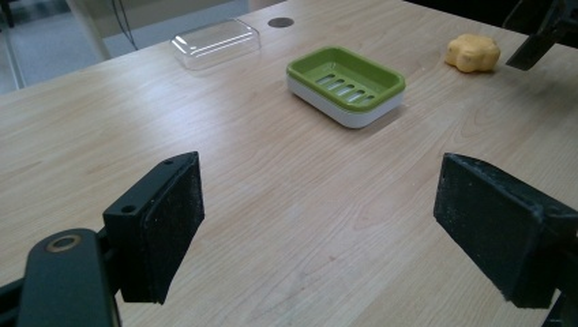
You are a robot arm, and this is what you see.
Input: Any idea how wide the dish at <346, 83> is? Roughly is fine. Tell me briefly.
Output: Around 14 cm across.
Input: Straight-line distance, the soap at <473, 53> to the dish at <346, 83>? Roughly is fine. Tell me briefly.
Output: My estimate is 17 cm.
